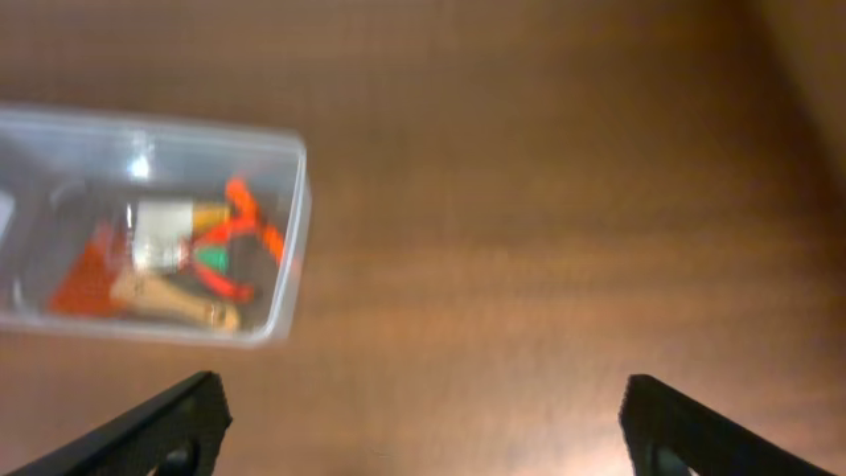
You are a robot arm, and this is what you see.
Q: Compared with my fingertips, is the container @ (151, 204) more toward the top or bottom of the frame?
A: Top.
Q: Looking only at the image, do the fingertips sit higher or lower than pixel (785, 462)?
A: Higher.
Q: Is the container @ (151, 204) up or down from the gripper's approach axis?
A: Down.
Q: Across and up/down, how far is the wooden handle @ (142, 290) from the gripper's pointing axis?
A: Left by 27.4 cm, down by 15.0 cm.
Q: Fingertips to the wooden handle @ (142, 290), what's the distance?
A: Approx. 42.2 cm.
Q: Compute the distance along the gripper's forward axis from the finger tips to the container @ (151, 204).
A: Approx. 32.7 cm.
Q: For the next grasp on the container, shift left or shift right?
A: Left.
